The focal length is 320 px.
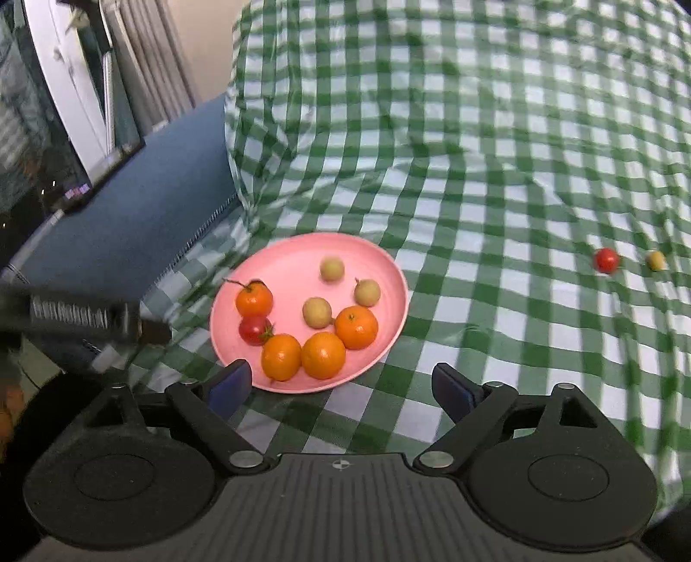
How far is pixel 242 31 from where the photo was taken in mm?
491

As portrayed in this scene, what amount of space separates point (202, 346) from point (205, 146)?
0.943 feet

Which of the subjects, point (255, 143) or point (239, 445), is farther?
point (255, 143)

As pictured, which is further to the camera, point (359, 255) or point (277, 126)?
point (277, 126)

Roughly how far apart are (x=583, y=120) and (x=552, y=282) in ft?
1.138

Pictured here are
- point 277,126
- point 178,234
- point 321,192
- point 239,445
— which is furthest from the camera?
point 277,126

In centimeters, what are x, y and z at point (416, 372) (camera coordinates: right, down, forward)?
(6.3, 7.2, 26.7)

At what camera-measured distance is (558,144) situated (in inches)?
16.02

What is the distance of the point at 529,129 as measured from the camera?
426mm

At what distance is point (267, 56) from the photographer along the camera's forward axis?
50.0cm

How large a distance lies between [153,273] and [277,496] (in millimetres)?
374

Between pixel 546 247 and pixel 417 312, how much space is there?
0.629 ft

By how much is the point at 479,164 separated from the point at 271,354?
0.406 m

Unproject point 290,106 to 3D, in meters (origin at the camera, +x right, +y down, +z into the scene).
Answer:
(-0.097, -0.337, 0.523)

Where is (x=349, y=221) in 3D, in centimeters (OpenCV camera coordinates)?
(0.8, -8.9, 42.6)

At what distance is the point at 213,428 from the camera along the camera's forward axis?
6.7 cm

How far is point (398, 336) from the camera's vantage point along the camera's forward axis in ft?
0.968

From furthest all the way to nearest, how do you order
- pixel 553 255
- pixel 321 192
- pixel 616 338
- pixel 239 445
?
pixel 321 192 > pixel 553 255 > pixel 616 338 > pixel 239 445

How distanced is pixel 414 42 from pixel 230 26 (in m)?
0.603

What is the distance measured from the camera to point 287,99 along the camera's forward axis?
1.702ft

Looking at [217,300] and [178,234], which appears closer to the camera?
[217,300]

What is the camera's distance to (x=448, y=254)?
36.0 centimetres

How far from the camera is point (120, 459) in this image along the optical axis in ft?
0.154
